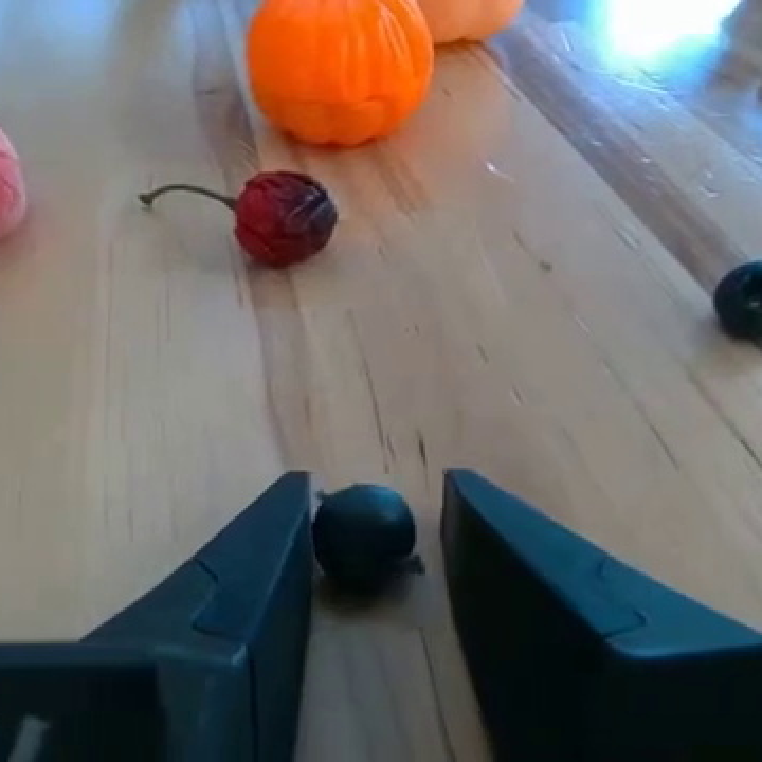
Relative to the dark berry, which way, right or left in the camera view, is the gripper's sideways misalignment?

left

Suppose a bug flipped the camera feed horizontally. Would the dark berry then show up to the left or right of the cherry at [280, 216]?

left

